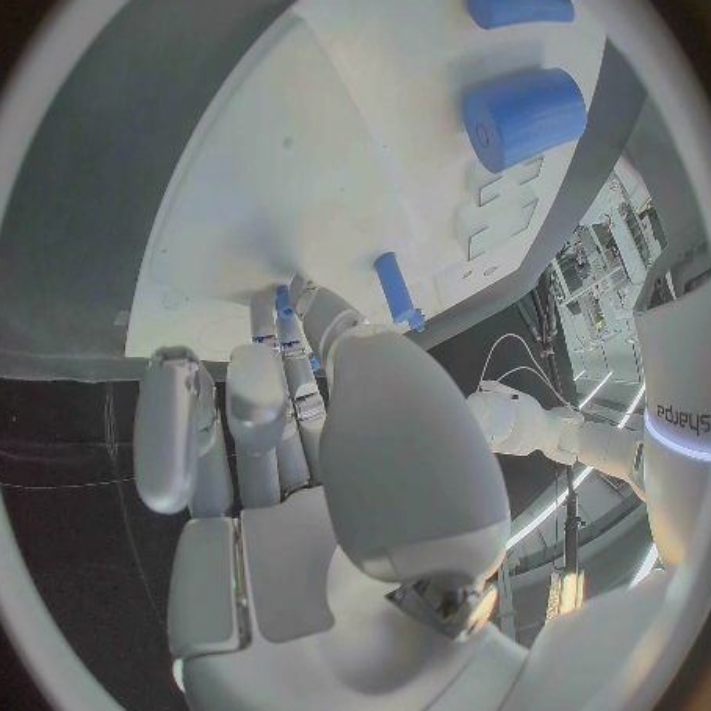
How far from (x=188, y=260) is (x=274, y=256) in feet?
0.173

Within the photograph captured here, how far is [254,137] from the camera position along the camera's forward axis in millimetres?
60

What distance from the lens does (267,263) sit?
0.124 m

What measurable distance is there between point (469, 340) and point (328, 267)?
713mm

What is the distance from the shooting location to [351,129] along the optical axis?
72 mm

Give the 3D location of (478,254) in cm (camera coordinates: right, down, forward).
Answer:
(11.1, -7.3, 16.4)

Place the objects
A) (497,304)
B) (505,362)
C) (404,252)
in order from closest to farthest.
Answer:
(404,252) < (497,304) < (505,362)

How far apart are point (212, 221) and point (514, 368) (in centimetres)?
85.7

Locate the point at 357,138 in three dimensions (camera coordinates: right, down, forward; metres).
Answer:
(0.002, -0.078, 0.076)

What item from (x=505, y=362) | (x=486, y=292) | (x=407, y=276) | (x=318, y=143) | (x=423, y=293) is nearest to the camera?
(x=318, y=143)

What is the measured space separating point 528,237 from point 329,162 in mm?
271

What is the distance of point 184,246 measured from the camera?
0.275 feet

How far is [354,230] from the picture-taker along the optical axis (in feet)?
0.419

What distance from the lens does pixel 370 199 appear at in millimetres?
109

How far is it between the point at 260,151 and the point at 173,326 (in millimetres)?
133

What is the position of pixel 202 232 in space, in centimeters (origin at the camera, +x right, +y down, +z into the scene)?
(-7.7, -5.1, 8.4)

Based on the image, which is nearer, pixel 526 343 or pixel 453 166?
pixel 453 166

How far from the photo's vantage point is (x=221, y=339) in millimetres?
178

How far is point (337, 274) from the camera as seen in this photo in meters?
0.163

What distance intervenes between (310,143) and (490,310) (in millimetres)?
669

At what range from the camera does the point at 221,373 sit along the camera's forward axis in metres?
0.245

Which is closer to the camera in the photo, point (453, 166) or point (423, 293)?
point (453, 166)

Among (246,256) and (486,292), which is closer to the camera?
(246,256)
